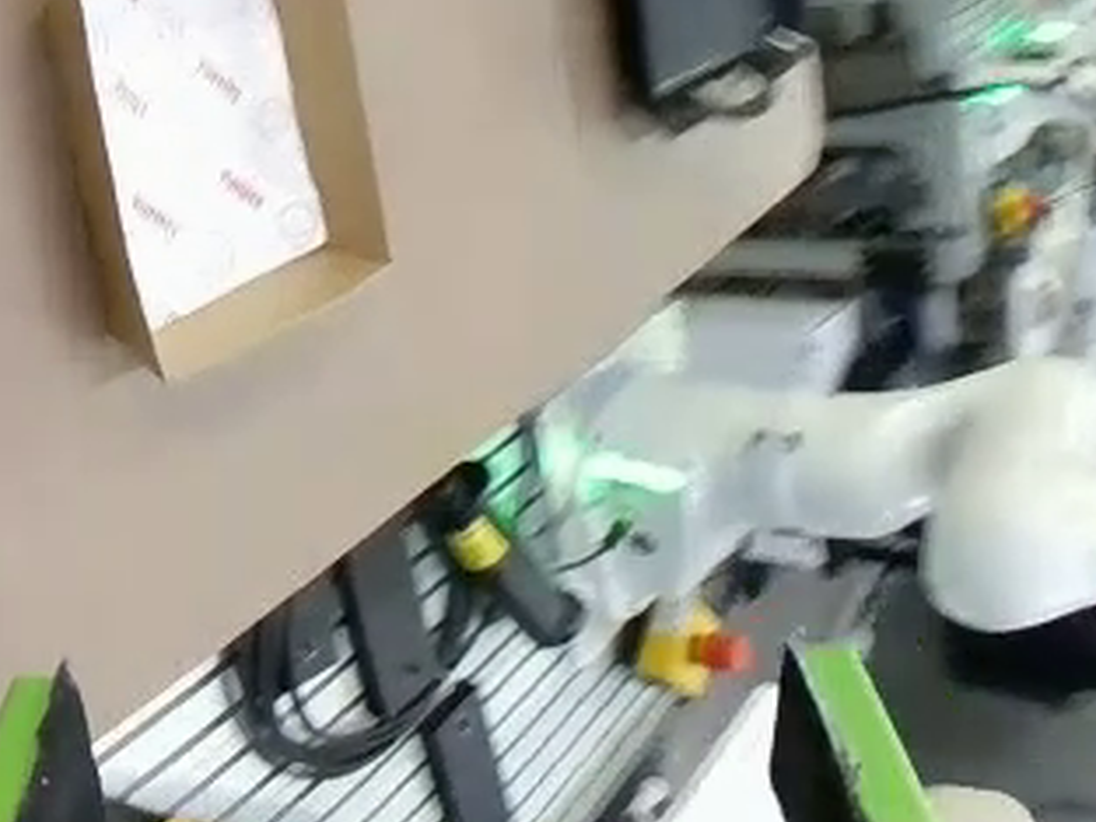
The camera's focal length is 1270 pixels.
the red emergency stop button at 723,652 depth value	1083 mm
